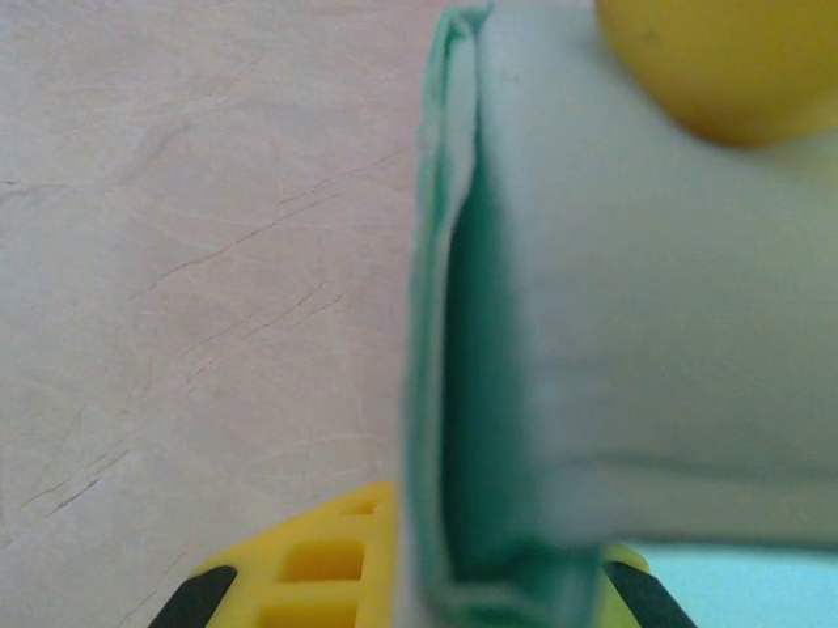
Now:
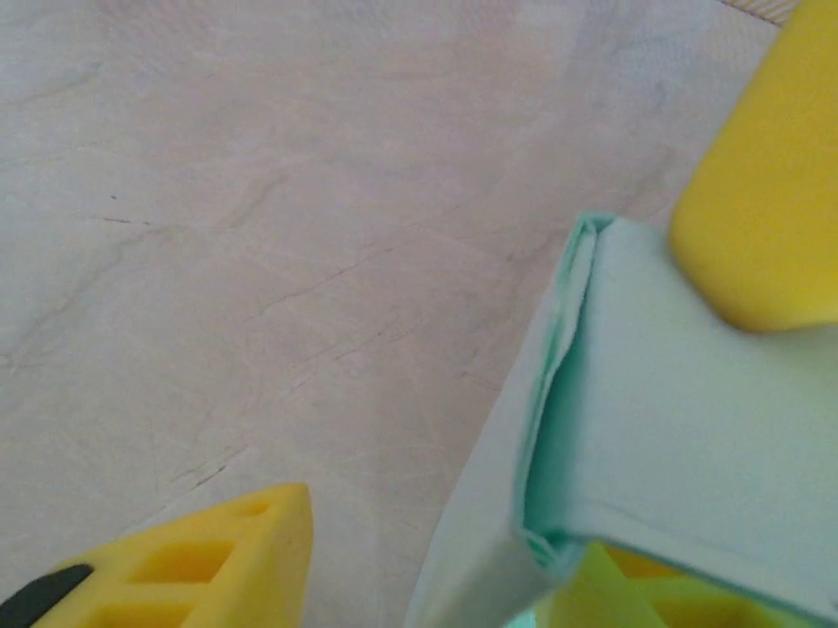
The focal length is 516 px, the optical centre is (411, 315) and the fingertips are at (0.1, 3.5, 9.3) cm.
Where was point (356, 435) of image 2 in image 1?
[269, 428]
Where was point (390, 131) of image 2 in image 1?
[318, 71]
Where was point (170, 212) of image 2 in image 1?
[43, 169]
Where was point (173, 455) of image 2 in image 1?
[27, 472]
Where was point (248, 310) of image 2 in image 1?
[137, 283]
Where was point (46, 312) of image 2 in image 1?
out of view
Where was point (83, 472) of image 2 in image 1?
out of view
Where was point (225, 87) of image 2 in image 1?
[120, 22]
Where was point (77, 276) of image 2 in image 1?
out of view
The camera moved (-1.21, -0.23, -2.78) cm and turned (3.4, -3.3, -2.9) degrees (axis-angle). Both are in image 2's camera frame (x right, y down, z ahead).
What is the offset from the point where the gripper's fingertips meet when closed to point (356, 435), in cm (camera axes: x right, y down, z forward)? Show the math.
Match in image 1: (269, 428)
Lens distortion: small
Corrected for the turn = (269, 428) rotated by (-3.4, 3.3, 2.9) degrees = (292, 452)
Disparity in x = 292 - 356 = -64 px
Pixels from centre = 292 - 411 = -119 px
Depth = (focal length * move right - pixels from centre * move ahead) / disparity = (516 * (-1.21) - (-119) * (-2.78)) / (-64) = (-624.36 - 330.82) / (-64) = -955.18 / (-64) = 14.9 cm
Right of the camera = (x - centre x) * depth / focal length = (356 - 411) * 14.9 / 516 = -1.6 cm
Down from the camera = (y - centre y) * depth / focal length = (435 - 315) * 14.9 / 516 = 3.5 cm
From the fingertips = (right, down, depth) - fingertips = (-1.6, 3.5, 14.9) - (0.1, 3.5, 9.3) = (-1.7, 0.0, 5.6) cm
Would closing now pinch that exact spot? no
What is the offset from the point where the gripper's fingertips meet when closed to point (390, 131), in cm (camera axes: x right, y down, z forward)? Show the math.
Match in image 1: (318, 71)
Lens distortion: small
Corrected for the turn = (318, 71) rotated by (-3.4, 3.3, 2.9) degrees = (362, 106)
Disparity in x = 362 - 390 = -28 px
Pixels from centre = 362 - 411 = -49 px
Depth = (focal length * move right - pixels from centre * move ahead) / disparity = (516 * (-1.21) - (-49) * (-2.78)) / (-28) = (-624.36 - 136.22) / (-28) = -760.58 / (-28) = 27.2 cm
Right of the camera = (x - centre x) * depth / focal length = (390 - 411) * 27.2 / 516 = -1.1 cm
Down from the camera = (y - centre y) * depth / focal length = (131 - 315) * 27.2 / 516 = -9.7 cm
From the fingertips = (right, down, depth) - fingertips = (-1.1, -9.7, 27.2) - (0.1, 3.5, 9.3) = (-1.2, -13.2, 17.9) cm
Would closing now pinch that exact spot? no
